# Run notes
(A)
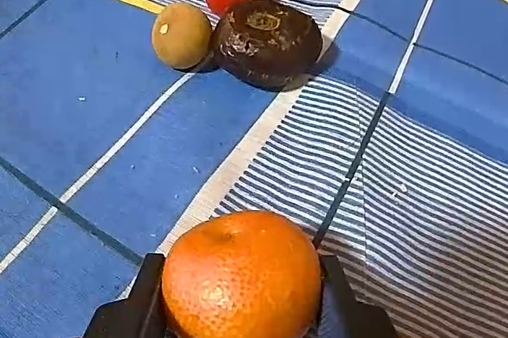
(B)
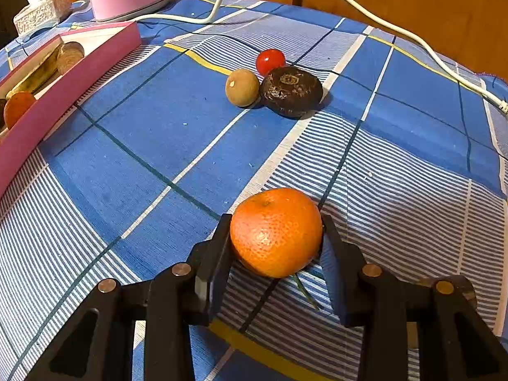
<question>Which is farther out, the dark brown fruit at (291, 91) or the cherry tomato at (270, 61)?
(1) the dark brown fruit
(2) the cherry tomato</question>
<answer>2</answer>
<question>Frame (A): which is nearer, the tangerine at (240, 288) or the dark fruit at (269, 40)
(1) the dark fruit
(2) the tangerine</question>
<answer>2</answer>
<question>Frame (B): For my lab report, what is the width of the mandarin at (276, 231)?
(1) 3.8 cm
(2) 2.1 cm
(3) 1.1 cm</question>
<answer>1</answer>
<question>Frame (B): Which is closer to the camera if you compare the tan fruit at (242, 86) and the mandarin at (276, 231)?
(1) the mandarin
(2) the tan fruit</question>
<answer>1</answer>
